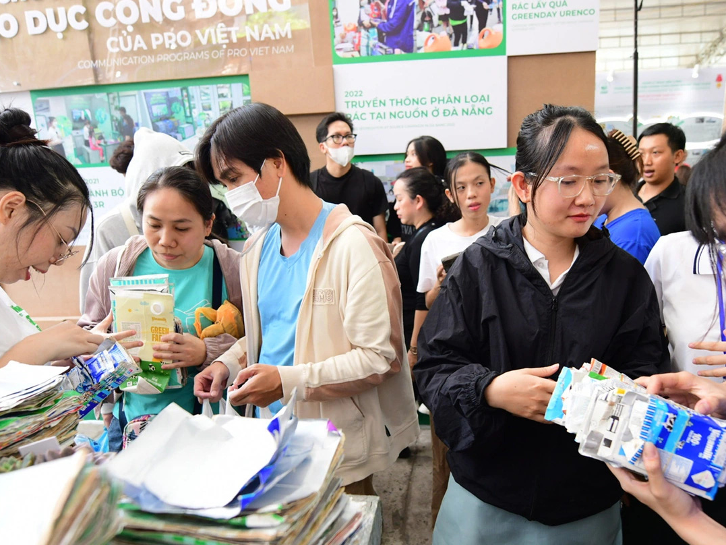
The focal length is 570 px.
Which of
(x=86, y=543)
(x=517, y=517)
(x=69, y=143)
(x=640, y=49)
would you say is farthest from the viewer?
(x=640, y=49)

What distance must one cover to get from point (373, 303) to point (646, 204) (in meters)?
2.20

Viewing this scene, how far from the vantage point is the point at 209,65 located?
4065 mm

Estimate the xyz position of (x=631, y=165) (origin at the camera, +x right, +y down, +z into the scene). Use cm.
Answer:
(106, -41, 221)

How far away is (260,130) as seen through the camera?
181 cm

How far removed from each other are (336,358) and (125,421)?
864 mm

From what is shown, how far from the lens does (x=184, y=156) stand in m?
3.04

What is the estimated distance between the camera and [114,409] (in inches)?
82.9

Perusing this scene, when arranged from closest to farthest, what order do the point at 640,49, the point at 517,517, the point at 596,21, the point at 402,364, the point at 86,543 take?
the point at 86,543, the point at 517,517, the point at 402,364, the point at 596,21, the point at 640,49

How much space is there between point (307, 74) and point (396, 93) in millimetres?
612

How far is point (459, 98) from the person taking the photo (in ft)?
12.4

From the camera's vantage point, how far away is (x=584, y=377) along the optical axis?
107 cm

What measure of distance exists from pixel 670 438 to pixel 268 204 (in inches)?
51.5

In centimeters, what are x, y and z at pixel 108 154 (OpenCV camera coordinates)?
(-182, -84, 434)

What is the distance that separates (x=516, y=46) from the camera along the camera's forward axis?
12.0 ft

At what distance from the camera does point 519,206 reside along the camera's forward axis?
5.99 ft

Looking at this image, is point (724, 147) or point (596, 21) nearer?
point (724, 147)

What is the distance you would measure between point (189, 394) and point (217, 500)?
1.35 m

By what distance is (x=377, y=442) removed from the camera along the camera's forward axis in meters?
1.83

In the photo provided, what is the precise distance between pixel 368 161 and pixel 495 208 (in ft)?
3.12

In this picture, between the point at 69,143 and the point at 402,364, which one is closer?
the point at 402,364

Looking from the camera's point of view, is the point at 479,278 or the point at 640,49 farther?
the point at 640,49

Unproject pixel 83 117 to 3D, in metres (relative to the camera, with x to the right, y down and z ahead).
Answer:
(-1.97, -1.09, 4.29)
